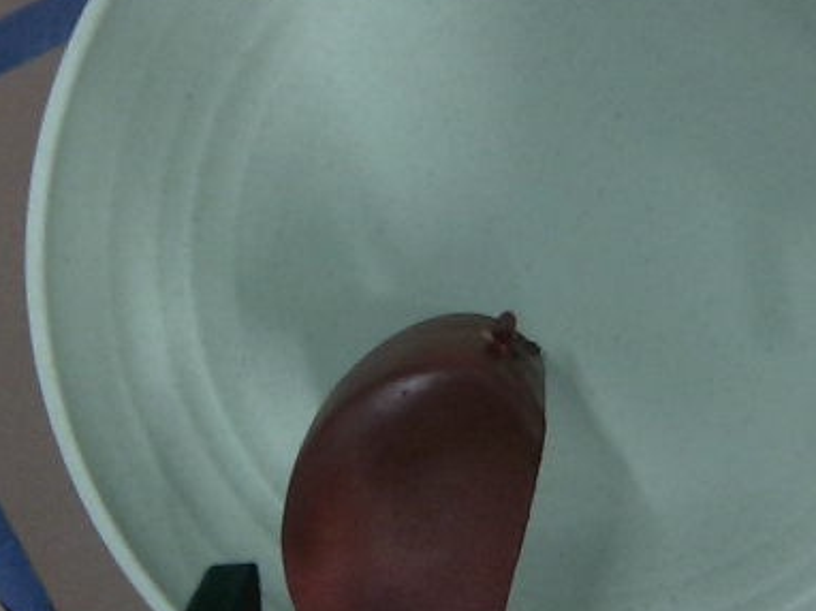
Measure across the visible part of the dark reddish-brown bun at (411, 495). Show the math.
True size ≈ 4.0 cm
Edge pixels: (293, 466), (527, 524)
Size in the image = √((527 - 293)² + (524 - 466)²) = 241 px
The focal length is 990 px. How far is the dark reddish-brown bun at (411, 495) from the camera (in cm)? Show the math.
Distance = focal length × true size / size in the image = 990 × 4.0 / 241 = 16.4 cm
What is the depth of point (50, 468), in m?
0.204
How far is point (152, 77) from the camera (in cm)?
18.0
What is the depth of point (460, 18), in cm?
19.0
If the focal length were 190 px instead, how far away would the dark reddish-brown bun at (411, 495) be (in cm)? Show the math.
Distance = focal length × true size / size in the image = 190 × 4.0 / 241 = 3.2 cm
